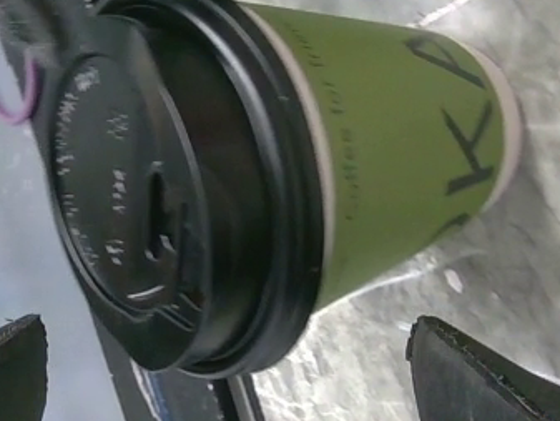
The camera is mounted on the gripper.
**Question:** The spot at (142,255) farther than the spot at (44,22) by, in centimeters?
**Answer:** 2.6 cm.

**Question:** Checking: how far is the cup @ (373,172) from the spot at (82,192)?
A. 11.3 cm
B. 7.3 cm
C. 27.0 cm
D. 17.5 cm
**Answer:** B

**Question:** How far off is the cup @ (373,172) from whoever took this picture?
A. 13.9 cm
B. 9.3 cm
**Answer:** A

